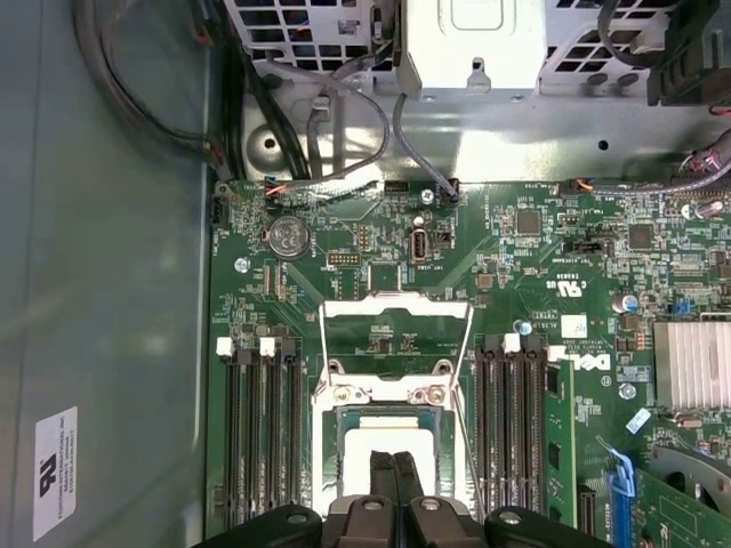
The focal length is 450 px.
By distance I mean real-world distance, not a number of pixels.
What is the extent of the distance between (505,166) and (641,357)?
122mm

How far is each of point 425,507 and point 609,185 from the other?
0.20 metres

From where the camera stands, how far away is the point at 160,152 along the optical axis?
0.597 feet

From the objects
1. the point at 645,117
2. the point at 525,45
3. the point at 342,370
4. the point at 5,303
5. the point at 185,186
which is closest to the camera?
the point at 5,303

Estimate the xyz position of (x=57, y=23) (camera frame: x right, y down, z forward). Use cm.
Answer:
(-8.3, -6.9, 12.1)

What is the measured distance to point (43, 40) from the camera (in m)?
0.12

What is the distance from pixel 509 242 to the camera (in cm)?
23.1

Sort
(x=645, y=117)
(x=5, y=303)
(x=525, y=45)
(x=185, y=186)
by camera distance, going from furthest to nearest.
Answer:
(x=645, y=117), (x=185, y=186), (x=525, y=45), (x=5, y=303)

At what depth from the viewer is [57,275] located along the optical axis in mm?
121

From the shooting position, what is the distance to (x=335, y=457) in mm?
222

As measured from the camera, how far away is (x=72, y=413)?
0.13 m

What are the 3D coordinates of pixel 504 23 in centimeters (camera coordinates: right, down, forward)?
(4.8, -8.8, 15.4)

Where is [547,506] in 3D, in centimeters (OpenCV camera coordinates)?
(8.7, 10.9, 21.5)

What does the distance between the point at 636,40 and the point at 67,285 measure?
25.7 centimetres

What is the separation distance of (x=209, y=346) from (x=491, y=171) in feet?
0.58

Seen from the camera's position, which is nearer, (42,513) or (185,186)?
(42,513)

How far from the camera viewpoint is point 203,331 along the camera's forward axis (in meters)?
0.22

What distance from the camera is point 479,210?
23.2 centimetres

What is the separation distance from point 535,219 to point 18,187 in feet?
0.69

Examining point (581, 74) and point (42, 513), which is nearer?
point (42, 513)

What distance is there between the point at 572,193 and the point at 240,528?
0.700 feet

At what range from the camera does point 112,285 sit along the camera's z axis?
0.484ft

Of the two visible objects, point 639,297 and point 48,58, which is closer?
point 48,58
